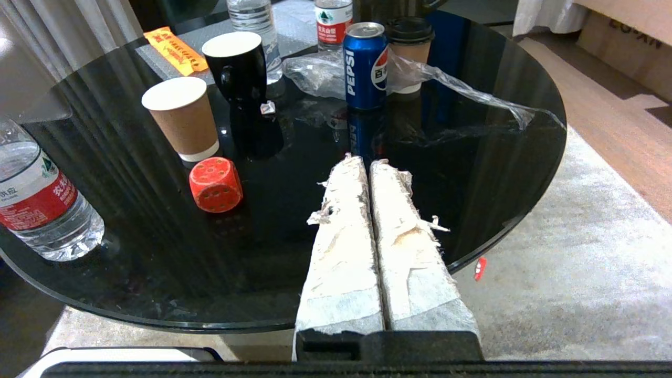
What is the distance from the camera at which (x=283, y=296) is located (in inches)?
12.68

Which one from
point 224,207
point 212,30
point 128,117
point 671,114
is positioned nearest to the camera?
point 224,207

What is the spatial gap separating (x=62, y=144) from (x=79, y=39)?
1193 millimetres

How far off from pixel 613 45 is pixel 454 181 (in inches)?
60.58

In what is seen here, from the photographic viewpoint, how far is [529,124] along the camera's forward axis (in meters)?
0.49

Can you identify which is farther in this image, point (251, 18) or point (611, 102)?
point (611, 102)

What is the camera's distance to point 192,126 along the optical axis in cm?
43.9

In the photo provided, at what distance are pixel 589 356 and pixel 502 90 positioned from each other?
1.856 ft

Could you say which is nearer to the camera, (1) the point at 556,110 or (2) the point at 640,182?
(1) the point at 556,110

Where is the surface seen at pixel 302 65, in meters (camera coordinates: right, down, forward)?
(-0.057, -0.212, 0.568)

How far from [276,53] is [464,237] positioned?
1.503 ft

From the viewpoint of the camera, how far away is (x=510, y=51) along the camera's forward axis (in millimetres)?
650

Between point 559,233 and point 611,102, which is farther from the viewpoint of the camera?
point 611,102

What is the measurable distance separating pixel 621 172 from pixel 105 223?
4.264ft

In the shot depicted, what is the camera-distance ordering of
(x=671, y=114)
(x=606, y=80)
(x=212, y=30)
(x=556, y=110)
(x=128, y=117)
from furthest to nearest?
(x=606, y=80)
(x=671, y=114)
(x=212, y=30)
(x=128, y=117)
(x=556, y=110)

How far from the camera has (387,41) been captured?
1.572 feet

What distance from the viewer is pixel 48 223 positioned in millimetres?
330

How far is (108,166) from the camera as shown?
48.6 centimetres

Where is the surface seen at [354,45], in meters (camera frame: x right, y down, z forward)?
(0.025, -0.207, 0.475)

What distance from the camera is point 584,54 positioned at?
151.9 centimetres

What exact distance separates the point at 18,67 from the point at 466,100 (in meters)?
1.12

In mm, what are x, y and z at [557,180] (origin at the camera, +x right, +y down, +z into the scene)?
(662, -33, 1001)

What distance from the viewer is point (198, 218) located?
403 millimetres
